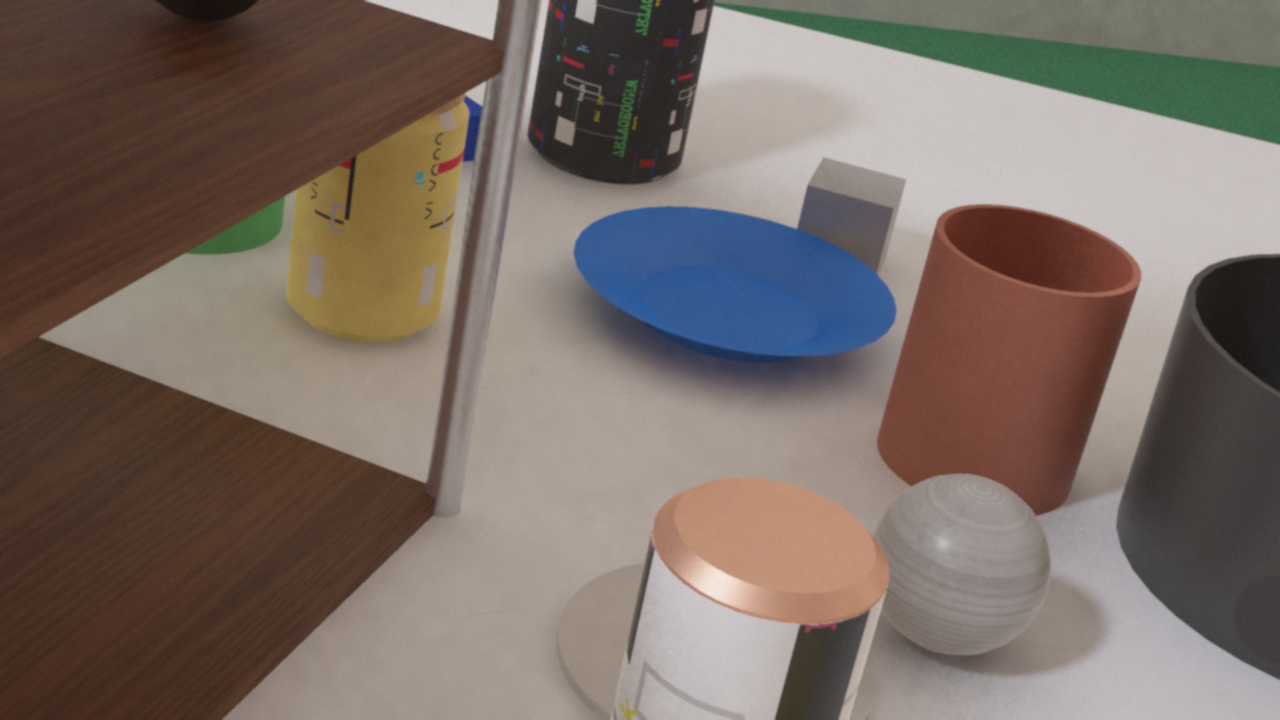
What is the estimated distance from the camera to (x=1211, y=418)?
64.6cm

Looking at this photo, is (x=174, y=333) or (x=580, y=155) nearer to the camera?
(x=174, y=333)

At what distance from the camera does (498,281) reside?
2.654 ft

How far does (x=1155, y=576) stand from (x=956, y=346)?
10.8cm

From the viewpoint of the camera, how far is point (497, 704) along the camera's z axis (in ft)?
1.833

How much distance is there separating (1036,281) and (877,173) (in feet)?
0.537

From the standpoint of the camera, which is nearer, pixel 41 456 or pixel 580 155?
pixel 41 456

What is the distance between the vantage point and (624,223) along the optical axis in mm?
845

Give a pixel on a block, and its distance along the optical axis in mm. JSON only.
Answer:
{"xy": [852, 209], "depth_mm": 860}

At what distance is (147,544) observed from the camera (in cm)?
58.6

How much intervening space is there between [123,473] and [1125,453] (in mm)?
398

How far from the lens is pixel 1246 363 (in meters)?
0.753

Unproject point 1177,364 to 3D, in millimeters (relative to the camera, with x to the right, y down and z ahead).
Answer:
(191, 2, 672)

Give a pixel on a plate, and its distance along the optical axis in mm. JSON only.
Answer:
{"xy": [734, 283], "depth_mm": 841}

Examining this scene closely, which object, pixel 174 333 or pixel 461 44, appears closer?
pixel 461 44

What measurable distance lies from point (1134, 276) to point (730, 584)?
346 mm

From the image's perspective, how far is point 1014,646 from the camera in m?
0.634

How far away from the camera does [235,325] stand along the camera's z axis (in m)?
0.733

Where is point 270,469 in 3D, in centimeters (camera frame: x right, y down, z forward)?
(-12.4, 3.7, 63.5)
